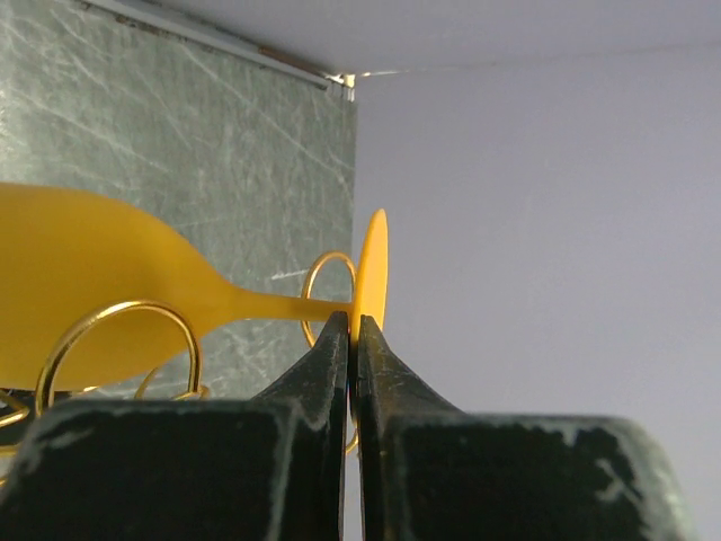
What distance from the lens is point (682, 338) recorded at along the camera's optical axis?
1.900 feet

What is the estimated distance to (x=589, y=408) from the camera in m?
0.65

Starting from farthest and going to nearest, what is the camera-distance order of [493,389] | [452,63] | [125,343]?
[493,389] > [452,63] > [125,343]

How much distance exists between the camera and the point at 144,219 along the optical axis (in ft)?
0.61

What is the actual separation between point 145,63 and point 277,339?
399mm

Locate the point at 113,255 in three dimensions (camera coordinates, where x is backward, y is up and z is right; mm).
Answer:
(-169, 7, -95)

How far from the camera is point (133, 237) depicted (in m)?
0.17

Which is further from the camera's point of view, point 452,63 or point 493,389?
point 493,389

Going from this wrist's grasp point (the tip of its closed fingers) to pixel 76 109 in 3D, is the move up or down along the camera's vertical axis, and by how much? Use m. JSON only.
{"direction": "up", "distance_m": 0.161}

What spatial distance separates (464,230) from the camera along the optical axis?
2.332 ft

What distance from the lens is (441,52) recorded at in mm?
602

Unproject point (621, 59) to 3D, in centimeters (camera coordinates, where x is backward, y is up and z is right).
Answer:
(-56.6, 27.8, 34.0)

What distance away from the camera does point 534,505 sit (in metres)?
0.03

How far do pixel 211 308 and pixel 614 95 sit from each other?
0.61 metres

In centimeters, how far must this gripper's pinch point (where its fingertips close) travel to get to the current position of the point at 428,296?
62.4

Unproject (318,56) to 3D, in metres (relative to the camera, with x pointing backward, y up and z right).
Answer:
(-0.653, 0.322, -0.061)

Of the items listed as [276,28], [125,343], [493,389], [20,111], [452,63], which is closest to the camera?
[125,343]

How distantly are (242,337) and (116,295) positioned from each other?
0.45 metres

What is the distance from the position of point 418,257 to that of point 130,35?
511 mm

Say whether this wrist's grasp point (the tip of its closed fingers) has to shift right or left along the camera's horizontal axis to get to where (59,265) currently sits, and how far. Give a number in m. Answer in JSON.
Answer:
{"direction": "left", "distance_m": 0.113}

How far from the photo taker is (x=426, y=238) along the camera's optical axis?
2.451ft

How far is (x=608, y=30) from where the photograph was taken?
0.49m

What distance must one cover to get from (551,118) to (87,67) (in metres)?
0.56

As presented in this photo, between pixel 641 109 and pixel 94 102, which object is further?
pixel 641 109

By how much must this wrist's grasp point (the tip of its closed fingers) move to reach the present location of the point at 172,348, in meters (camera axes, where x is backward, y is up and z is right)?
(-0.032, -0.012, -0.078)

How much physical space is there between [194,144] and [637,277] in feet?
1.94

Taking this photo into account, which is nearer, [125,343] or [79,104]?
[125,343]
